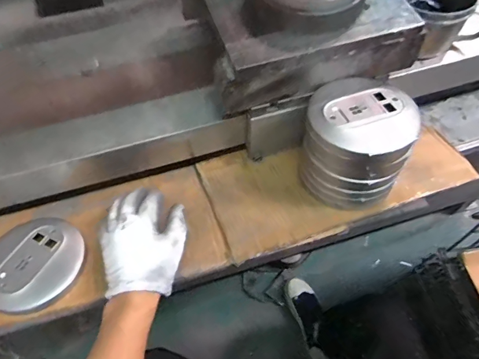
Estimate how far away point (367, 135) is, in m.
0.481
